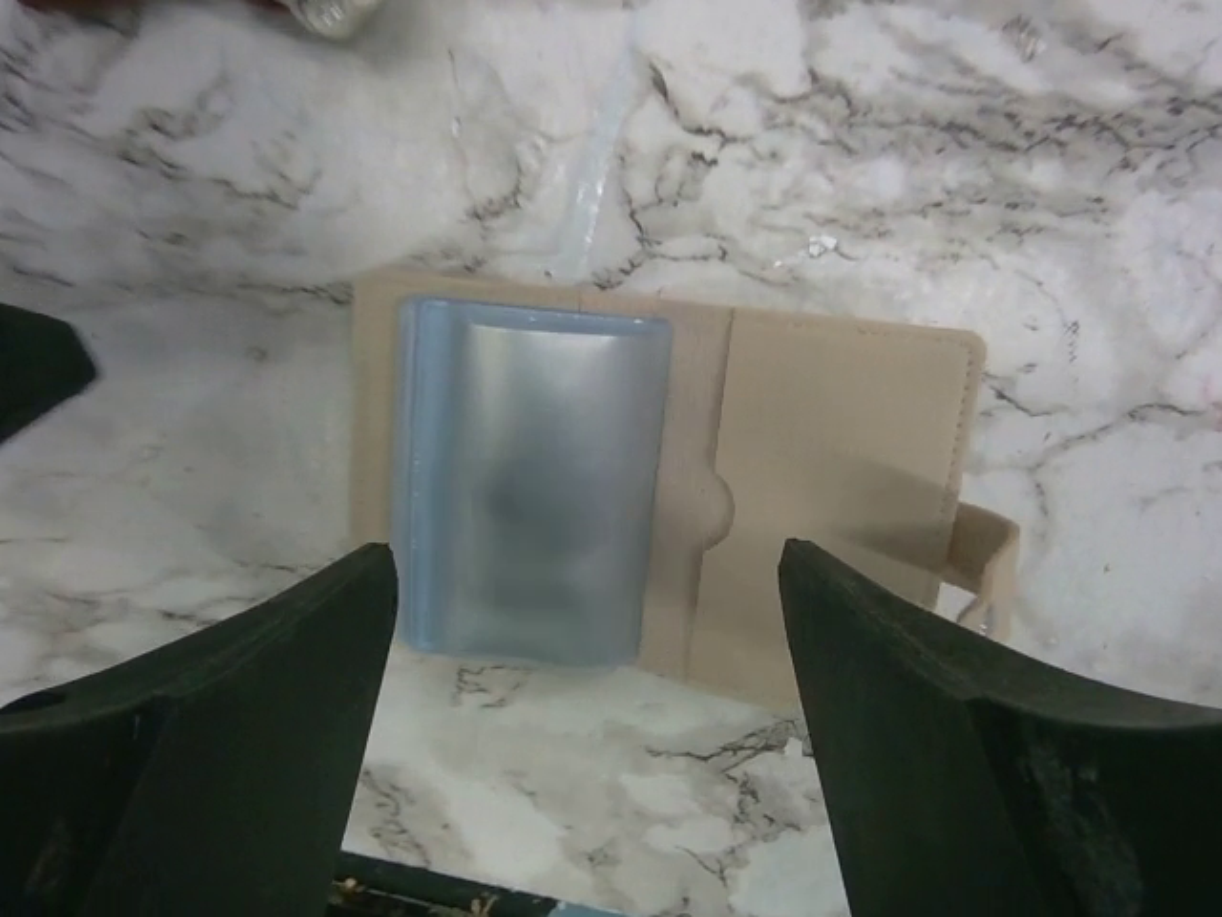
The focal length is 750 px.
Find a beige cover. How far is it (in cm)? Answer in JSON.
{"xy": [816, 428], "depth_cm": 18.4}
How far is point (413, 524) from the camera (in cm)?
19.7
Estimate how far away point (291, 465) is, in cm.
21.0
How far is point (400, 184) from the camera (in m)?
0.19
